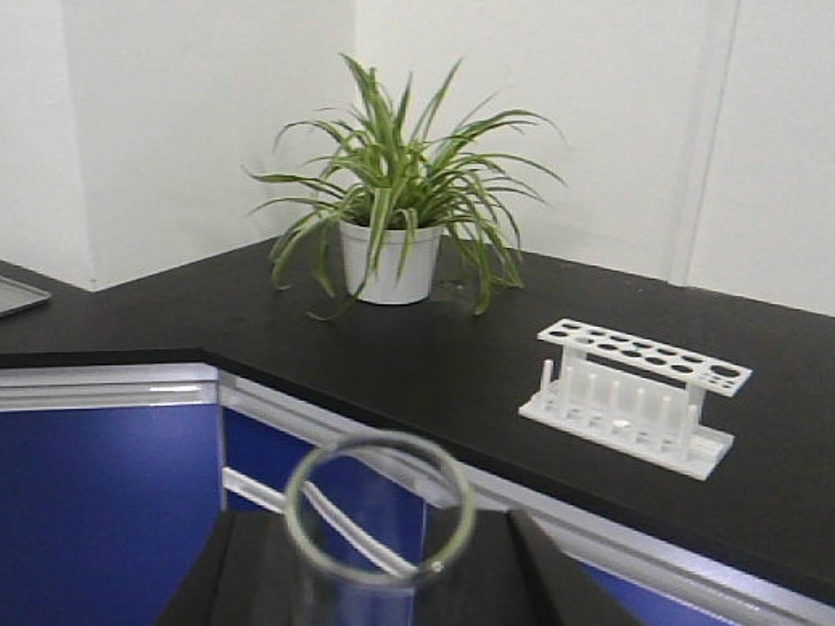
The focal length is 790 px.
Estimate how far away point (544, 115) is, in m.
1.455
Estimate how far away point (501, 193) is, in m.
1.553
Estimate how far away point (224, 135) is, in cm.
141.7
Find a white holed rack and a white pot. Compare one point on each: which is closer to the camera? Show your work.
White holed rack: at (644, 417), depth ~ 89.9 cm
White pot: at (390, 285), depth ~ 125.0 cm
Comparison: 89.9 < 125.0
Answer: white holed rack
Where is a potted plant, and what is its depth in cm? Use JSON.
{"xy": [396, 187], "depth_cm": 114.7}
